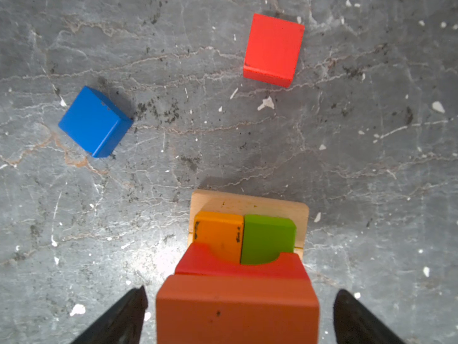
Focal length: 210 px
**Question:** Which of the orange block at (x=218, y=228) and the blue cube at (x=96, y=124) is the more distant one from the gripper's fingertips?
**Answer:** the blue cube

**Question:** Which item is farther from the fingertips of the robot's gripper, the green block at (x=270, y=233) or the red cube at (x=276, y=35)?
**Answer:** the red cube

